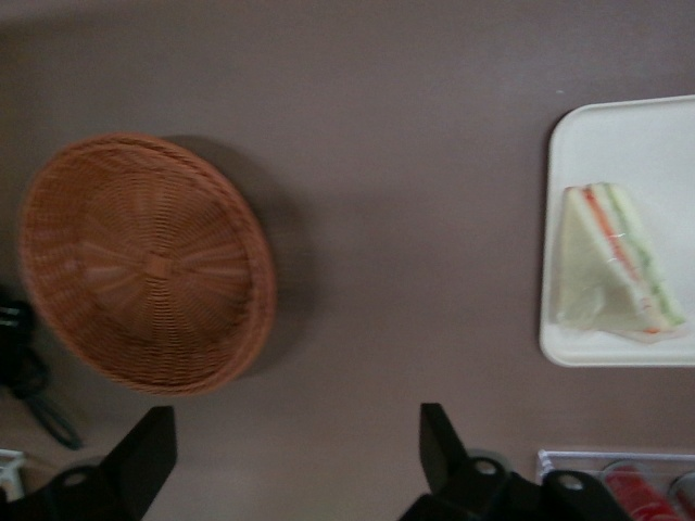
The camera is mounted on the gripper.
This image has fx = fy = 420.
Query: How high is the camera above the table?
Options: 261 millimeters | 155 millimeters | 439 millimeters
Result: 439 millimeters
